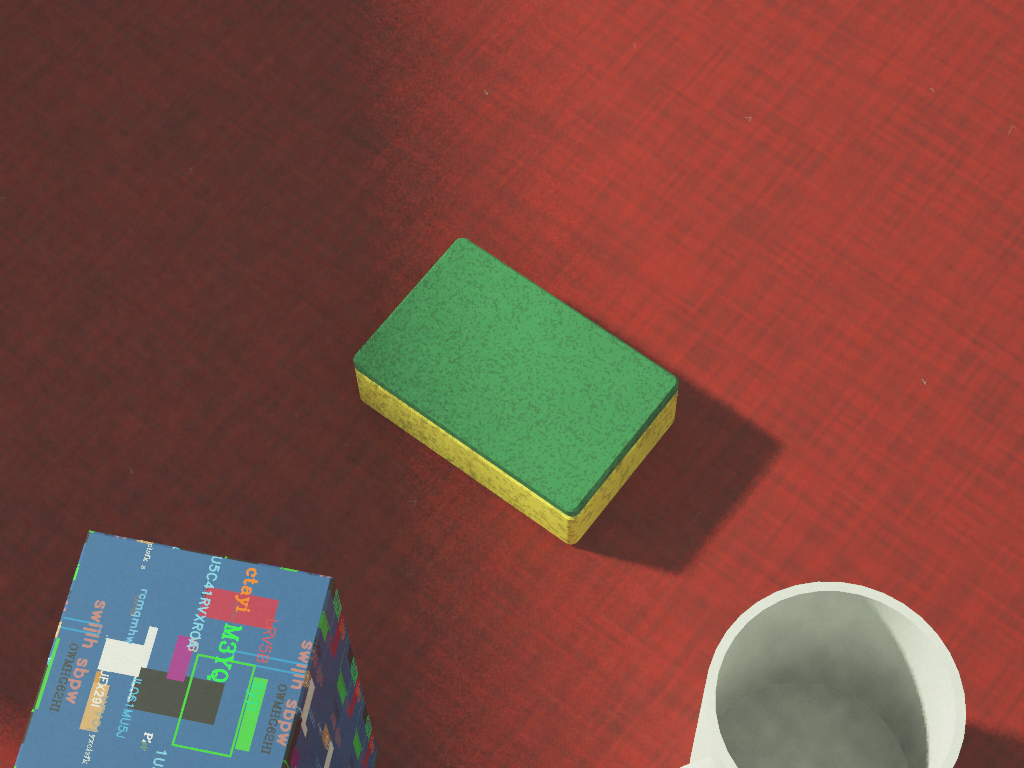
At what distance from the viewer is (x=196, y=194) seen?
83.5 cm

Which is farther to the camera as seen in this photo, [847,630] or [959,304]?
[959,304]

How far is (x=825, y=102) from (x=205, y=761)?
15.92 inches

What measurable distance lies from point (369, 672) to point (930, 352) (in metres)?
0.236

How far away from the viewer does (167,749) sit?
567 millimetres

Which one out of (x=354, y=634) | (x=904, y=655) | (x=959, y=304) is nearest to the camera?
(x=904, y=655)

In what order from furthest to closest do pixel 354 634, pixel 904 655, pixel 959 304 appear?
pixel 959 304 > pixel 354 634 > pixel 904 655

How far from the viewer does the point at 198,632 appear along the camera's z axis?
58.1cm

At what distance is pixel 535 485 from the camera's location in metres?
0.745

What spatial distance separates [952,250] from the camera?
819 mm

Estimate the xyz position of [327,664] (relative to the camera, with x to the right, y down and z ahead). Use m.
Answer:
(-0.051, 0.077, 0.603)

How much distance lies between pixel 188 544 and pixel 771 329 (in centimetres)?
22.6

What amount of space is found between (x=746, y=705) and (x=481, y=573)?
10.3 cm

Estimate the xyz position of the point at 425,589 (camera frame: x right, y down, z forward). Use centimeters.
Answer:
(-3.0, 7.2, 76.4)

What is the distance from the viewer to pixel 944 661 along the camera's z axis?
653 millimetres

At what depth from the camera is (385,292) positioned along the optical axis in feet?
2.675

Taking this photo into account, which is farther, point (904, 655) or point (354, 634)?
point (354, 634)

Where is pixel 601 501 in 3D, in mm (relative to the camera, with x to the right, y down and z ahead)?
(31, 41, 764)

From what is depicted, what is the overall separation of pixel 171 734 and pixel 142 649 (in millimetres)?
25

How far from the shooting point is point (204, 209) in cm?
83.2

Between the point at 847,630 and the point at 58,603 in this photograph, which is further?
the point at 58,603

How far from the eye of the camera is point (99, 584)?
587 mm

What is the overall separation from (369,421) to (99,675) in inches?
9.14
